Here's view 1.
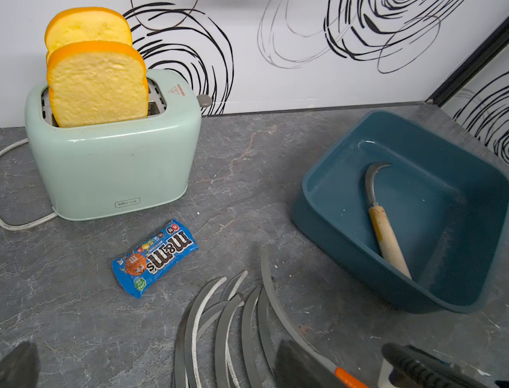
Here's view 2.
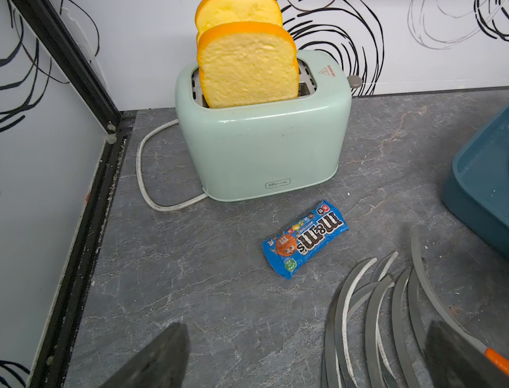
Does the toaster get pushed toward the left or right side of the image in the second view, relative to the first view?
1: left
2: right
2
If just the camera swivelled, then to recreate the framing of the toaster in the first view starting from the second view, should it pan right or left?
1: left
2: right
2
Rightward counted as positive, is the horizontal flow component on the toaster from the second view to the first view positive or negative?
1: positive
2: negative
2
